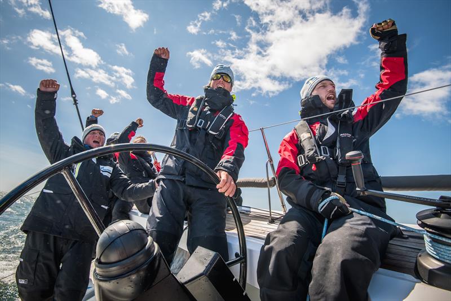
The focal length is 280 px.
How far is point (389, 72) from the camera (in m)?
2.081
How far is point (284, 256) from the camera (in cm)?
144.0
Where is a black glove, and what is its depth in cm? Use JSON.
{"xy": [333, 206], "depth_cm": 160.2}
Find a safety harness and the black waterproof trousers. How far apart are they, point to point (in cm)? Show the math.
Safety harness: pixel (327, 151), depth ≈ 200.3 cm
Black waterproof trousers: pixel (197, 218), depth ≈ 196.2 cm
Gap across the image ≈ 103.7 cm
Depth gap = 200.3 − 196.2 = 4.1 cm
Total distance = √(gap across the image² + depth gap²) = √(103.7² + 4.1²) = 103.8 cm
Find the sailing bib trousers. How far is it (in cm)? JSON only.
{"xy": [322, 258], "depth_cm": 135.9}
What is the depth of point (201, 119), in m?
2.359
